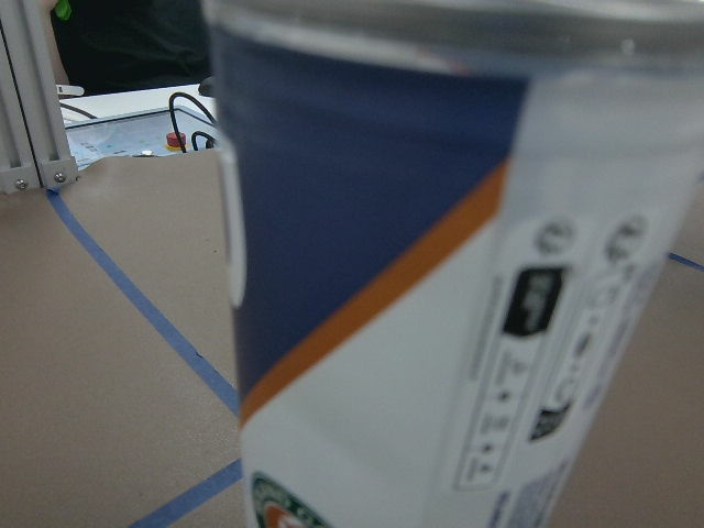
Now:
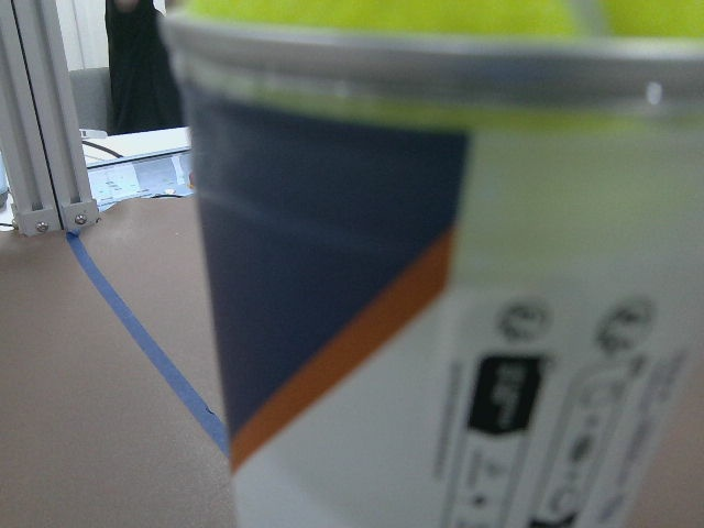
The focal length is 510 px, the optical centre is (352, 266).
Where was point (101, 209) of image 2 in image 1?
[79, 168]
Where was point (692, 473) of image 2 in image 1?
[649, 403]
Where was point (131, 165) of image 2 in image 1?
[106, 126]
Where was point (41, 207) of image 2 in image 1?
[19, 164]
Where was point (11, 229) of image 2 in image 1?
out of view
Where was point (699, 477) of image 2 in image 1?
[655, 407]
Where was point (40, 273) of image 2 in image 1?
[22, 229]
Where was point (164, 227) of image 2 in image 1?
[145, 185]
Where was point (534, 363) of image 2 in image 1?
moved
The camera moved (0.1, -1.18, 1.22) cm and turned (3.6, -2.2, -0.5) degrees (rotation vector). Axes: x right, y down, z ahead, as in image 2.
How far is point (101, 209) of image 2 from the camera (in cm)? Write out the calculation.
In image 1: (79, 168)
Lens distortion: small
With the camera's turn undone = (79, 168) rotated by (-3.6, 2.2, 0.5) degrees = (107, 200)
Parallax in y = 200 - 209 = -9 px, too small to triangulate
Depth by eye ≈ 51.8 cm
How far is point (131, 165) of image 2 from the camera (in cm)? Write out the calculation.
In image 1: (106, 126)
Lens distortion: small
With the camera's turn undone = (106, 126) rotated by (-3.6, 2.2, 0.5) degrees = (134, 160)
Parallax in y = 160 - 165 = -5 px, too small to triangulate
Depth by eye ≈ 88.0 cm
